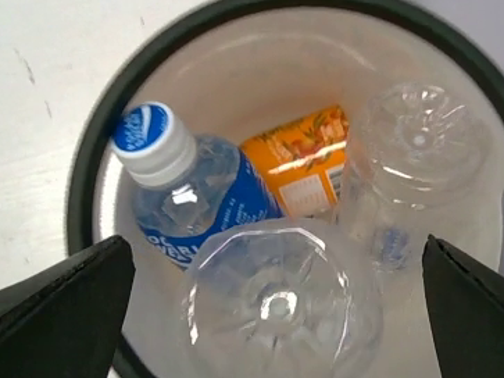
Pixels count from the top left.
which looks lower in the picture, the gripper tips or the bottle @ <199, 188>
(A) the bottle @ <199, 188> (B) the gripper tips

(B) the gripper tips

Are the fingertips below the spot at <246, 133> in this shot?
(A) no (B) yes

(B) yes

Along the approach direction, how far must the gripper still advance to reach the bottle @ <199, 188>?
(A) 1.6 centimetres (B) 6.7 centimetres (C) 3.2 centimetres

(B) 6.7 centimetres

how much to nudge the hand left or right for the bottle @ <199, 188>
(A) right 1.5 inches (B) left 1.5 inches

(B) left 1.5 inches

